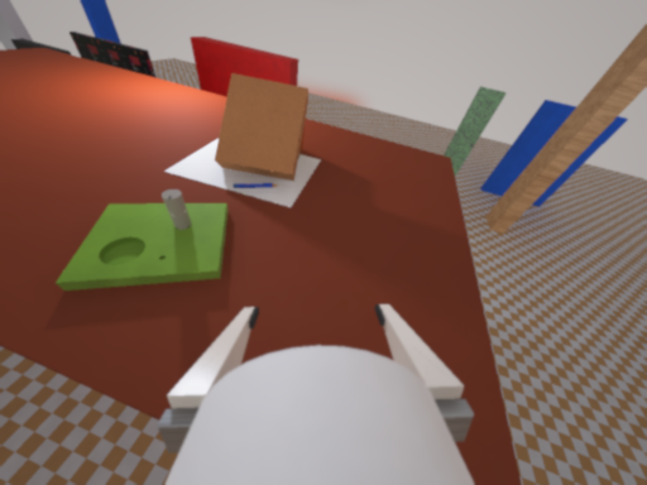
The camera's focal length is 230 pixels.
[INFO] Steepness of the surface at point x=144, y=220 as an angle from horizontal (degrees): 0
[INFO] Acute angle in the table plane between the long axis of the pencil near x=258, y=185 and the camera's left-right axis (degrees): 14
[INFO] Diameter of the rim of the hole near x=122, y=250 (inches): 1.9
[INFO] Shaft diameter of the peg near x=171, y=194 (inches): 0.9
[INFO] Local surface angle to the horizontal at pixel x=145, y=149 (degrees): 0
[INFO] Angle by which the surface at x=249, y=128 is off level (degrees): 42
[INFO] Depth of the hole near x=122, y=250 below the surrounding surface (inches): 0.4
